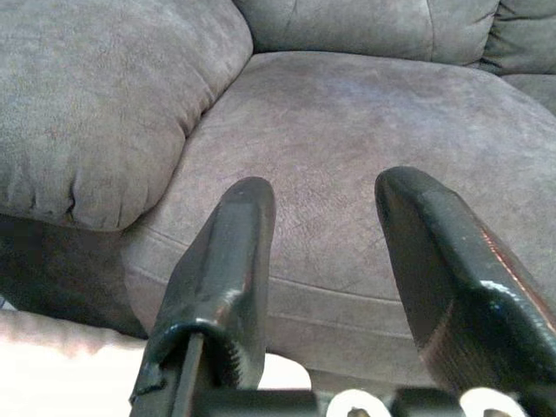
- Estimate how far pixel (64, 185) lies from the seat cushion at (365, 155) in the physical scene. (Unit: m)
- 0.264 m
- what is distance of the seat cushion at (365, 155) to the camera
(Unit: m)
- 0.357 m
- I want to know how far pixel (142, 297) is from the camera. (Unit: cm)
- 33.8 cm
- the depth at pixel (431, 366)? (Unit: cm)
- 7.1 cm
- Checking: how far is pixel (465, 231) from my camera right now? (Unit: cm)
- 6.3 cm
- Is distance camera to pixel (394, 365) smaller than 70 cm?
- yep
